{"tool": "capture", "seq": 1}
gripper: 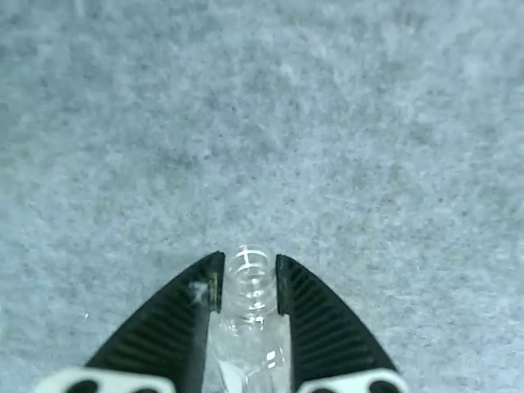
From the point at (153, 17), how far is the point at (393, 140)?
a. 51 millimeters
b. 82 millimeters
b
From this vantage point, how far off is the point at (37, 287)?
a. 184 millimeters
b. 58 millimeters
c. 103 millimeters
a
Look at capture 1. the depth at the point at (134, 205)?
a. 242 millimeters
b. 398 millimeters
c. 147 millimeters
c
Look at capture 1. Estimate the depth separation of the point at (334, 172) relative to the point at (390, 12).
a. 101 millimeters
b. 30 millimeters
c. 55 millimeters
b
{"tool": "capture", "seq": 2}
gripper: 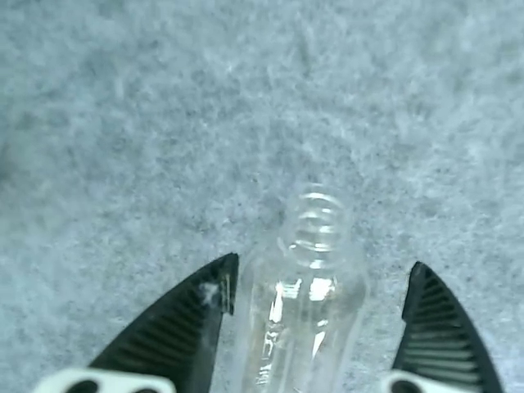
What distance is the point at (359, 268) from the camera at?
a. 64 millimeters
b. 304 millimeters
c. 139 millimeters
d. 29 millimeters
c
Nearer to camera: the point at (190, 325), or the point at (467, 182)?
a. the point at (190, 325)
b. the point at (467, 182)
a
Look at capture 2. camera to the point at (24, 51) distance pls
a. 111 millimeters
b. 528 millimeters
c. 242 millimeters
a
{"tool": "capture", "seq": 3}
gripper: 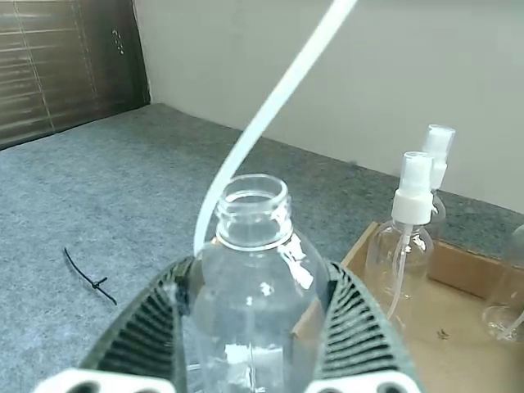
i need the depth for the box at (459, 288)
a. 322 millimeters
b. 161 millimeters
a
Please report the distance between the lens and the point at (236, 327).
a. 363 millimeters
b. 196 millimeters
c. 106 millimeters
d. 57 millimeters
c
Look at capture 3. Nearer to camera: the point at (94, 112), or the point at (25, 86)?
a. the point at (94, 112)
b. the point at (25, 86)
b
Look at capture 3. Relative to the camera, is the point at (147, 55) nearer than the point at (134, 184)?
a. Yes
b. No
b
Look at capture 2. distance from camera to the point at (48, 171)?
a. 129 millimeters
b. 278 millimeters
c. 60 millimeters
a
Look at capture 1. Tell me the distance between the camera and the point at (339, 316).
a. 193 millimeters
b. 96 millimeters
b
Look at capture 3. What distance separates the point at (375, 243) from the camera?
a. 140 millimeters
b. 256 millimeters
b
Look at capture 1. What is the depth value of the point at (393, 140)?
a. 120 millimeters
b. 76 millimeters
a
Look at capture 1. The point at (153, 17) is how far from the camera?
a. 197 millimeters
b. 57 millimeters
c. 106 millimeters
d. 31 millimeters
c
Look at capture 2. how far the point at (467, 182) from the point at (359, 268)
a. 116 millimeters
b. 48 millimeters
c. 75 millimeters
b
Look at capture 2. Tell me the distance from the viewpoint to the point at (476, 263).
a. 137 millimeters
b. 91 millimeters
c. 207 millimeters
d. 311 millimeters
a
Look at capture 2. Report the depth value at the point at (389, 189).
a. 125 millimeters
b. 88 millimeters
a
